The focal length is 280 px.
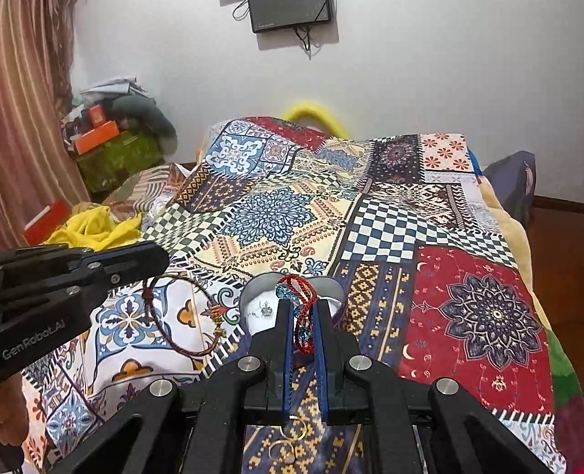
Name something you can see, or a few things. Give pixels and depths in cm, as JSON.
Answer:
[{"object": "heart-shaped metal tin", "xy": [259, 288], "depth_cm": 28.0}, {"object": "patchwork bedspread", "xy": [479, 303], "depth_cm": 22.7}]

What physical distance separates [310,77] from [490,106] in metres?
0.94

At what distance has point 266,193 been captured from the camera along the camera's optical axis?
1.452ft

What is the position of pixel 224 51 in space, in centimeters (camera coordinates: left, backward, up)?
(37.4, -126.1, 101.2)

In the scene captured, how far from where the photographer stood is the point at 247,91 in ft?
4.54

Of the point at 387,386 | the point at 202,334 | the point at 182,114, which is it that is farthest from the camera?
the point at 182,114

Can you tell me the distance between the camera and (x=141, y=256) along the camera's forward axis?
0.457ft

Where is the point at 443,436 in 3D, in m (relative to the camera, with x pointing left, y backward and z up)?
(-0.037, -0.048, -0.049)

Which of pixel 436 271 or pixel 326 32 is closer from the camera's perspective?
pixel 436 271

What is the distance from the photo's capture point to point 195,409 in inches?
2.46

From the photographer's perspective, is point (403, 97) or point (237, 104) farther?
point (237, 104)

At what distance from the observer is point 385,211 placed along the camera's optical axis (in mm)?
383

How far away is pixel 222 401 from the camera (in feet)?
0.20

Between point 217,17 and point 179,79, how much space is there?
456mm

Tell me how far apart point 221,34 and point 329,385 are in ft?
5.40

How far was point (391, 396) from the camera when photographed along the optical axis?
62mm

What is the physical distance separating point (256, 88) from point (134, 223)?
105.8 centimetres

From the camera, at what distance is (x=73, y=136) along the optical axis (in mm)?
1320
